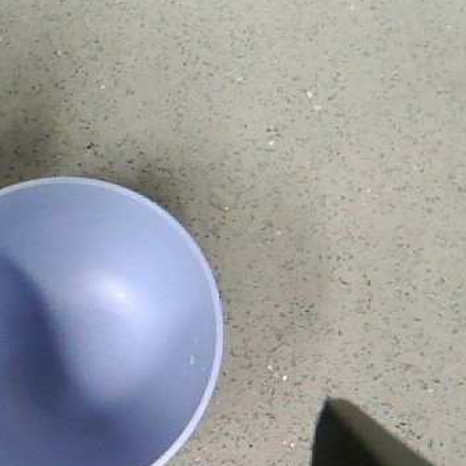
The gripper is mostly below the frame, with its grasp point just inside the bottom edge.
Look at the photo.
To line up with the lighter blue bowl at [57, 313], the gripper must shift left.
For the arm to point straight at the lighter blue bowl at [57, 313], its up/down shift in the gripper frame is 70 mm down.
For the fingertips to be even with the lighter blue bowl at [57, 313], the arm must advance 221 mm.
